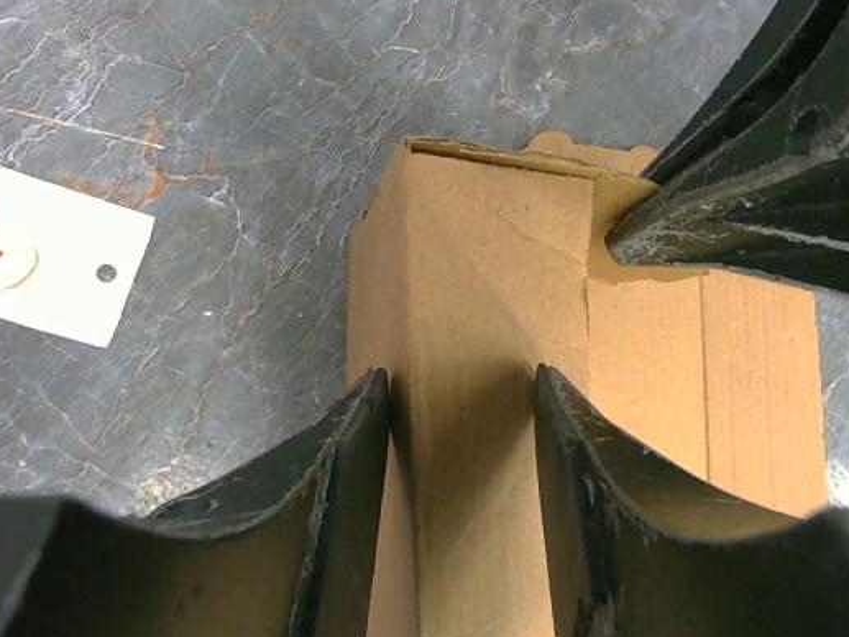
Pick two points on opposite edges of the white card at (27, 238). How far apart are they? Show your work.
Actual span ~ 4.3 cm
Endpoints: (2, 317), (45, 182)
Span in the image = sqrt((45 - 2)**2 + (317 - 182)**2) = 142 px
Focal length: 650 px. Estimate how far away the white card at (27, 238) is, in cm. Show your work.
Depth = focal length * actual span / span in the image = 650 * 4.3 / 142 = 19.7 cm
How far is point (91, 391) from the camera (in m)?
0.199
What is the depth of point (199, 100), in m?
0.217
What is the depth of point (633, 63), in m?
0.265
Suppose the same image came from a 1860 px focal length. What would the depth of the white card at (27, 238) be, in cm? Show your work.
Depth = focal length * actual span / span in the image = 1860 * 4.3 / 142 = 56.3 cm
